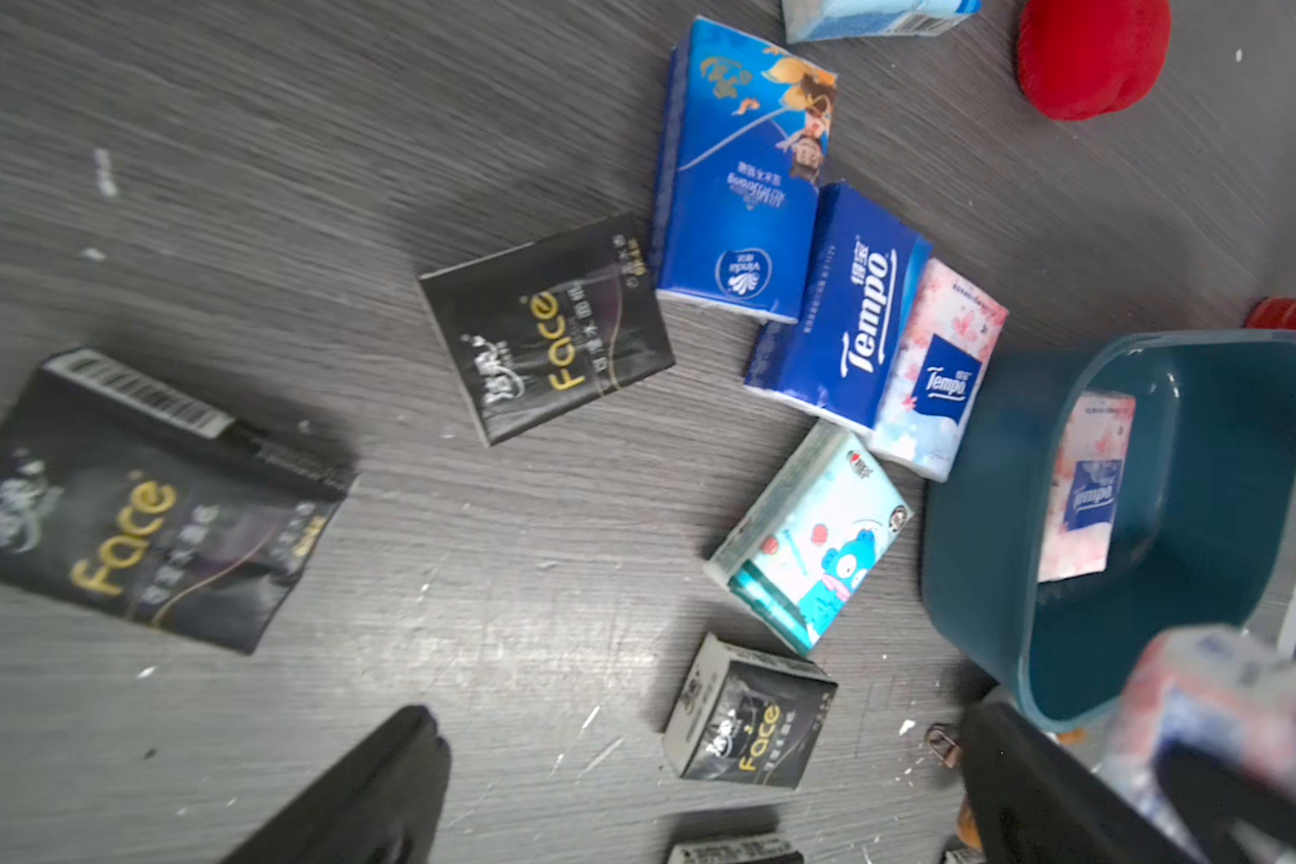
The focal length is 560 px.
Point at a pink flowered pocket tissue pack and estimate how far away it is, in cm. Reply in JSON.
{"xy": [958, 319], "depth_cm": 22.2}
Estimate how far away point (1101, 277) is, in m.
0.307
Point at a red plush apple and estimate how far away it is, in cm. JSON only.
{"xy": [1097, 17], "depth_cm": 22.7}
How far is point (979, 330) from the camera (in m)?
0.228
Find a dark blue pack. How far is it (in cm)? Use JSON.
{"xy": [820, 364], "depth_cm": 19.5}
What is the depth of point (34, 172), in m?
0.124
